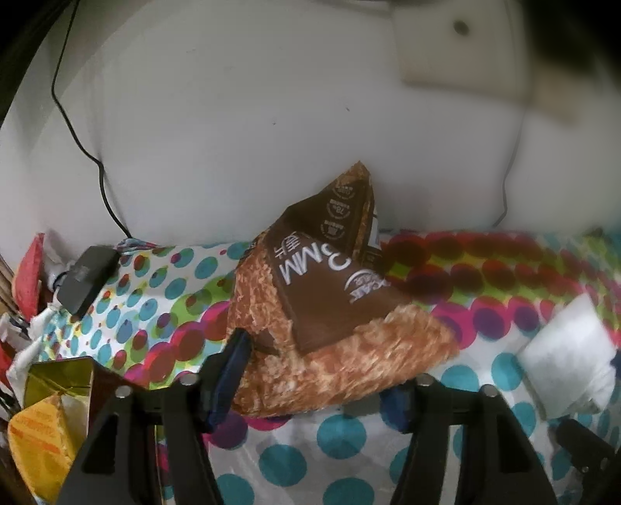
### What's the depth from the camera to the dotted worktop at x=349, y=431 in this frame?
9.8 cm

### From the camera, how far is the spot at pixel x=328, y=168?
15.8 cm

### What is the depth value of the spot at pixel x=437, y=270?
15.1 cm

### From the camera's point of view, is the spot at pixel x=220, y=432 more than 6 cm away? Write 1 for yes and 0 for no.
1

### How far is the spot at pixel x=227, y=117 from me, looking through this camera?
13.5 cm

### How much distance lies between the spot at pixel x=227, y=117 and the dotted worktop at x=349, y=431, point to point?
20.5 cm

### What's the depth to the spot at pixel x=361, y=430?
9.7 cm

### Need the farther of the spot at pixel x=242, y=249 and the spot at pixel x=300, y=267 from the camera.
the spot at pixel x=242, y=249

